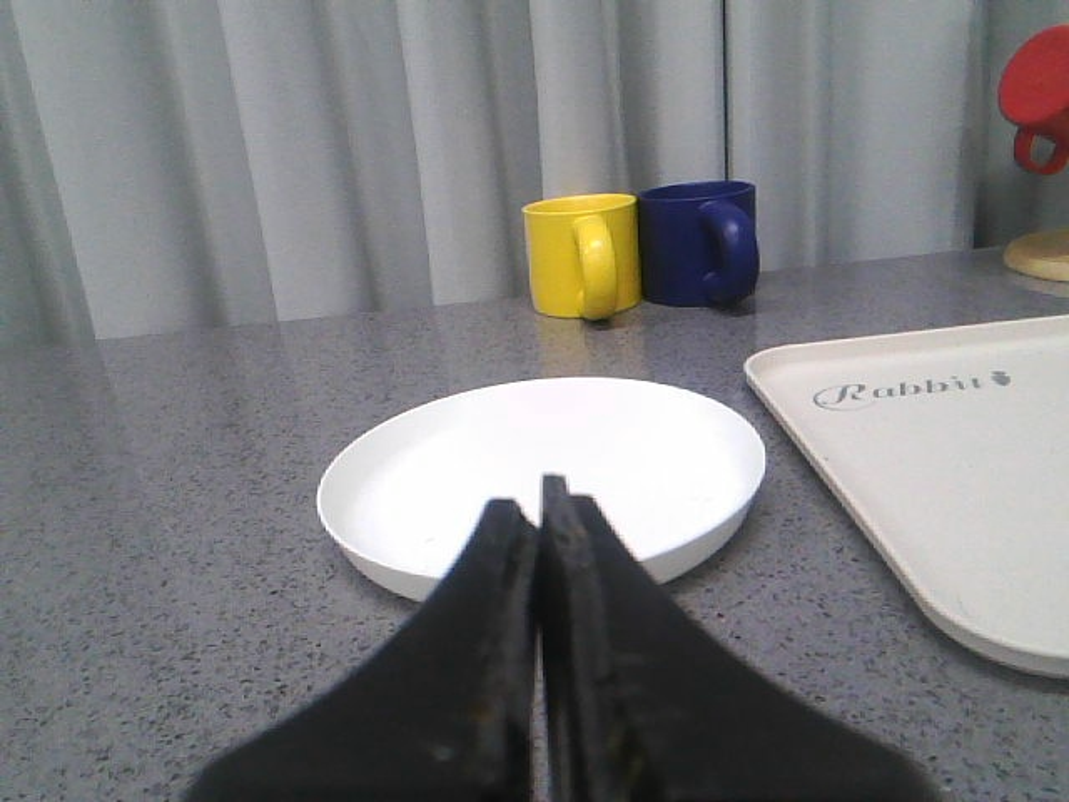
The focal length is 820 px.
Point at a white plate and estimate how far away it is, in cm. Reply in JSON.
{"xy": [552, 453], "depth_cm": 39.7}
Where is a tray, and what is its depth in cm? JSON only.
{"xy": [951, 453], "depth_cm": 34.7}
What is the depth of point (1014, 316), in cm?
51.0
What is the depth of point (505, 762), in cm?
6.3
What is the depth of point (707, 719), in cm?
6.5
